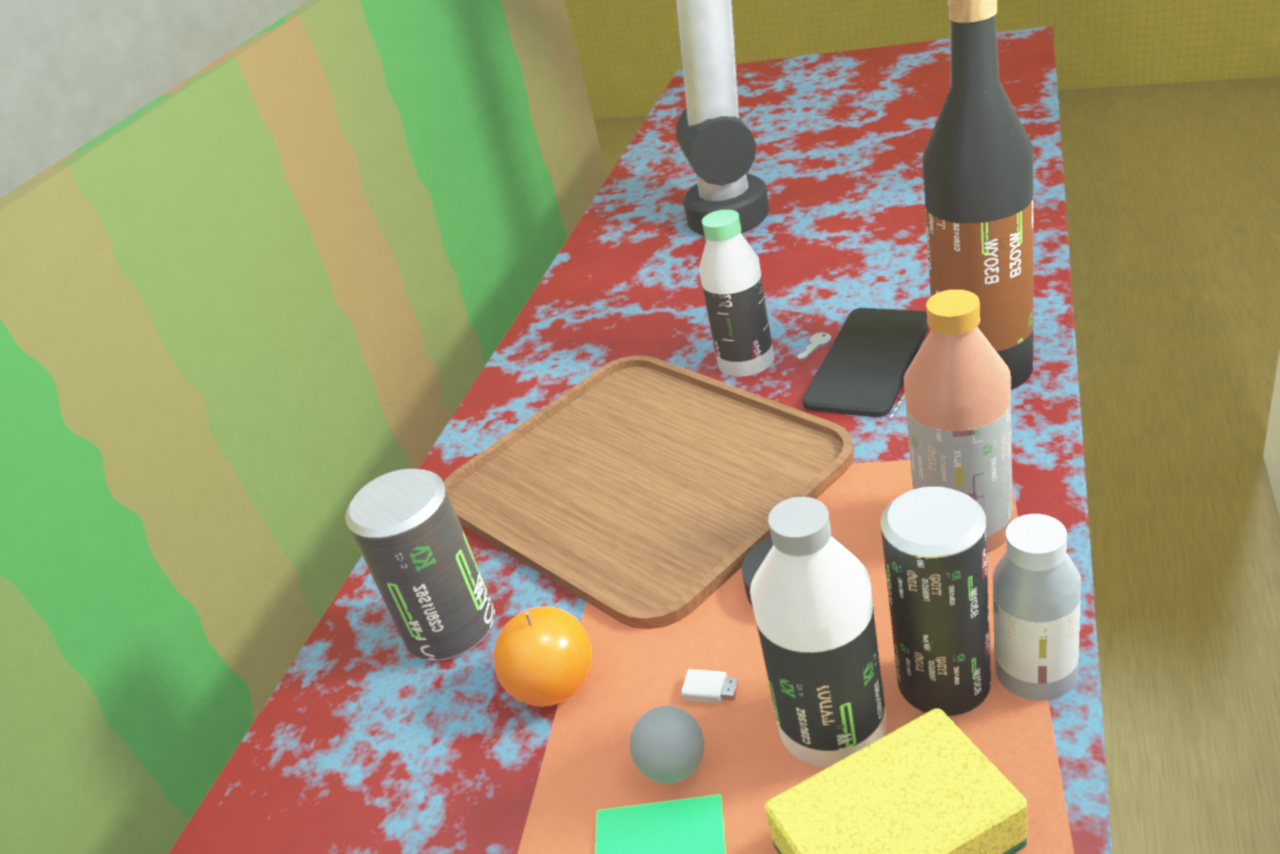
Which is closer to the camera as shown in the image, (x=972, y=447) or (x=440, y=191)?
(x=972, y=447)

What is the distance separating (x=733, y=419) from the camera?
894 mm

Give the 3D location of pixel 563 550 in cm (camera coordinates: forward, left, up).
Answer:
(80.6, 5.7, -9.1)

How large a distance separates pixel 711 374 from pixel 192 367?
437 millimetres

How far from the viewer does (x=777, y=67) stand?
1566 millimetres

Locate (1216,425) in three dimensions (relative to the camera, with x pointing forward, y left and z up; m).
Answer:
(1.882, -0.995, 0.003)

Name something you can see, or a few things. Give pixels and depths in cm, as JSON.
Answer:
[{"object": "bottle", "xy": [818, 637], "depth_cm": 55.1}, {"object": "can", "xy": [421, 563], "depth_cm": 69.2}]

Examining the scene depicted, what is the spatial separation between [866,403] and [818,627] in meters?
0.351

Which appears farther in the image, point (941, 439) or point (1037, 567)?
point (941, 439)

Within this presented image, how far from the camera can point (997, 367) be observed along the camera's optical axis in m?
0.655

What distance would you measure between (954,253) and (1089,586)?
0.846 ft

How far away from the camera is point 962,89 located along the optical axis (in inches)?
29.14

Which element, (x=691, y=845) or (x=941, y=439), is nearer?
(x=691, y=845)

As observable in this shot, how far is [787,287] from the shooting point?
1055 millimetres

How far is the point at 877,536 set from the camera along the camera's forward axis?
2.473ft

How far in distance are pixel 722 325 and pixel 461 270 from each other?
0.511 meters

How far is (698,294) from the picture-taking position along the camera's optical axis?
1.081m

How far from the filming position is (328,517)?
3.524ft
